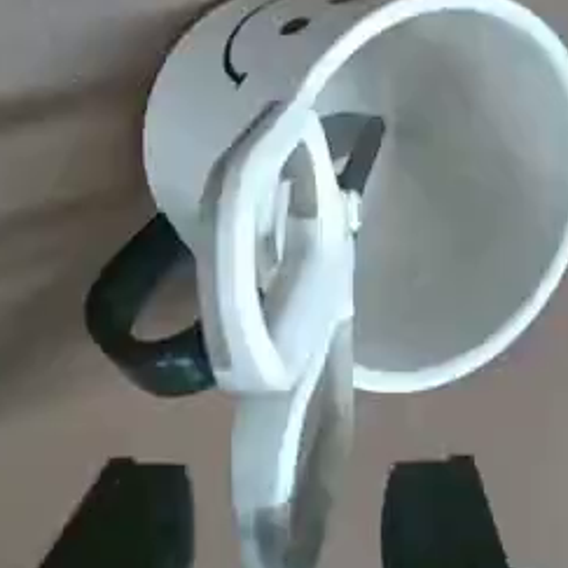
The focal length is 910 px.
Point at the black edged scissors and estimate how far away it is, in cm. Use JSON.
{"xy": [319, 321], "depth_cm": 16.5}
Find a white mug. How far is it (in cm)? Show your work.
Location: (496, 192)
Opposite edges: (151, 90), (475, 370)
Size in the image = √((475 − 151)² + (370 − 90)²) = 428 px
Physical size ≈ 11.1 cm
Distance from the camera = focal length × physical size / size in the image = 910 × 11.1 / 428 = 23.6 cm
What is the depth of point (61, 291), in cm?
25.5
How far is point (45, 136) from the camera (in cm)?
24.2
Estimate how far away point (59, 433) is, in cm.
26.5
